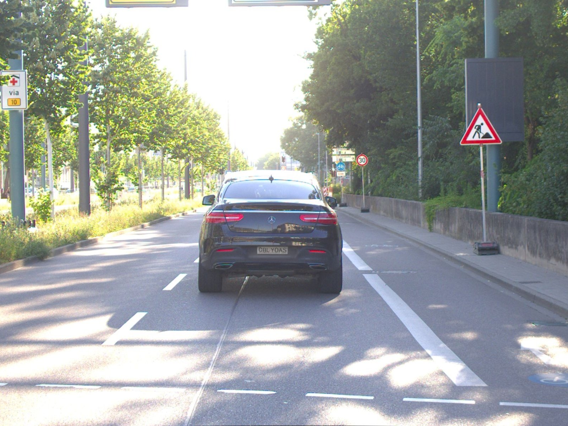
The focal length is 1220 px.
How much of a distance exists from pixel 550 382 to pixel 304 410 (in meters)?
2.47

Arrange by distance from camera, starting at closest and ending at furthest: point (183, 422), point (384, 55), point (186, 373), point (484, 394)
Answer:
point (183, 422), point (484, 394), point (186, 373), point (384, 55)

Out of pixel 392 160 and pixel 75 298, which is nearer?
pixel 75 298

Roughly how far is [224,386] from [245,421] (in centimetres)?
143

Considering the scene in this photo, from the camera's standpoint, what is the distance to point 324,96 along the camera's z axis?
75.2 meters

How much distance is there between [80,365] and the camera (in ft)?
35.0

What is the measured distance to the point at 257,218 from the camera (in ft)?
51.6

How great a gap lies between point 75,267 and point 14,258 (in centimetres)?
117

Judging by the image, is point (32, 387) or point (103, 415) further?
point (32, 387)

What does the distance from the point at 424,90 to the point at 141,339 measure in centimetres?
3767

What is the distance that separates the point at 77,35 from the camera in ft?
105

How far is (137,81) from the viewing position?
42.9 metres

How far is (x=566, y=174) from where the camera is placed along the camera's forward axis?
2277 centimetres

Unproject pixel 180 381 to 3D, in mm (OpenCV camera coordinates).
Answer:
(-835, 1347, 9786)

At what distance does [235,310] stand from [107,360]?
4351 millimetres

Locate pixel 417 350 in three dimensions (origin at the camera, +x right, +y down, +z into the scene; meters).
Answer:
(1.30, 1.33, 11.82)

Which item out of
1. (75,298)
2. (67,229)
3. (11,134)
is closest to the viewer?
(75,298)

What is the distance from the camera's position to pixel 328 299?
54.6ft

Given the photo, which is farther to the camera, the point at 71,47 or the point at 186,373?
the point at 71,47

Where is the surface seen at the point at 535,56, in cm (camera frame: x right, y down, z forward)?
(625, -387, 3018)

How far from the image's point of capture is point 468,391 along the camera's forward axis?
9.52m

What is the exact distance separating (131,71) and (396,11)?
1004 cm

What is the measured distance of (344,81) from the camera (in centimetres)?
6405
